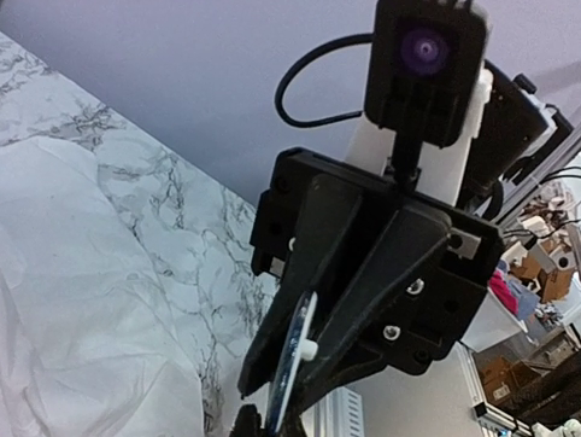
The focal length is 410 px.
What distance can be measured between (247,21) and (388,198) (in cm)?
55.1

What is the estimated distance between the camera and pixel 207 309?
1.490 feet

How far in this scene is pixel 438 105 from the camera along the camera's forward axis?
4.80 inches

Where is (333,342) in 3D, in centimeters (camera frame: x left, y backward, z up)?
(-1.1, -10.3, -3.2)

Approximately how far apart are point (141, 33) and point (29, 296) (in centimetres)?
49.3

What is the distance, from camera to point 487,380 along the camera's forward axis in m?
2.873

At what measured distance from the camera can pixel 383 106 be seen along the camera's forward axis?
5.14 inches

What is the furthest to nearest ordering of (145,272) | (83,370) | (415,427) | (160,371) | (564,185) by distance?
1. (564,185)
2. (415,427)
3. (145,272)
4. (160,371)
5. (83,370)

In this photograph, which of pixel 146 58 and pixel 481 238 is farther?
pixel 146 58

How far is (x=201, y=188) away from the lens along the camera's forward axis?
62.1 cm

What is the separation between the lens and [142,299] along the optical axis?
32.0cm

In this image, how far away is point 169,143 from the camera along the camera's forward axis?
699 millimetres

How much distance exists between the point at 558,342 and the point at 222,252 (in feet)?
11.838

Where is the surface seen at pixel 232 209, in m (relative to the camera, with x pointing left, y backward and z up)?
(0.092, -0.640, 0.014)

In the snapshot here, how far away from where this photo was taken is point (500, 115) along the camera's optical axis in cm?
18.7

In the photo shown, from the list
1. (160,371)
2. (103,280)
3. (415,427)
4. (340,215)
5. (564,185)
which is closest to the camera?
(340,215)

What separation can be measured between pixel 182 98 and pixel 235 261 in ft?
0.993

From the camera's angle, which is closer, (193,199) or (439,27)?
(439,27)

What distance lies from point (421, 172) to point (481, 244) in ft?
0.123

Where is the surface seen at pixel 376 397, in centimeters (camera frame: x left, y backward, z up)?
(-13.2, -57.1, -26.9)

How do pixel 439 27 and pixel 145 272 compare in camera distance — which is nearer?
pixel 439 27

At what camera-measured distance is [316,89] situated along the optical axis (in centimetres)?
64.9

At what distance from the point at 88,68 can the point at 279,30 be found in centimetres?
34.2
